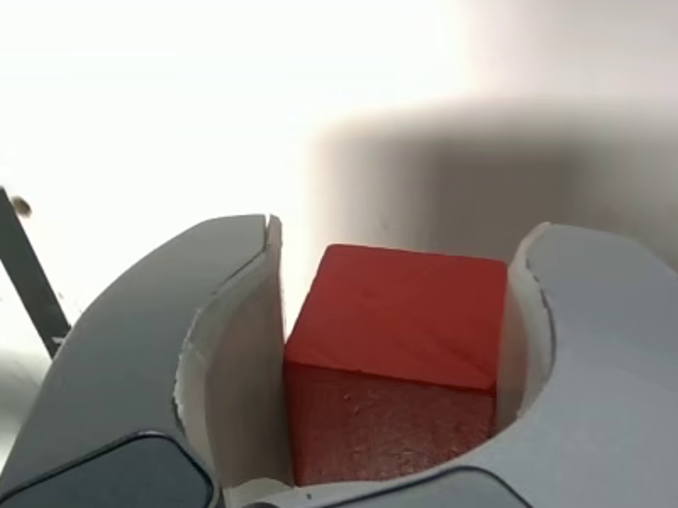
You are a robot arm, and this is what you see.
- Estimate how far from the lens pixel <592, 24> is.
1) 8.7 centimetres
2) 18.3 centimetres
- 2)
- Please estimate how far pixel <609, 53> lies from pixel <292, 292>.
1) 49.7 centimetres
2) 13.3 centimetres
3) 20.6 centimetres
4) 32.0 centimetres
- 2)
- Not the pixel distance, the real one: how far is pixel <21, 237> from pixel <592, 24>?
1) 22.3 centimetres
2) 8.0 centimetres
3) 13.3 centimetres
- 1)
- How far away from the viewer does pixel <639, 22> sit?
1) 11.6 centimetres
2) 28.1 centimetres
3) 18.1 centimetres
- 3)
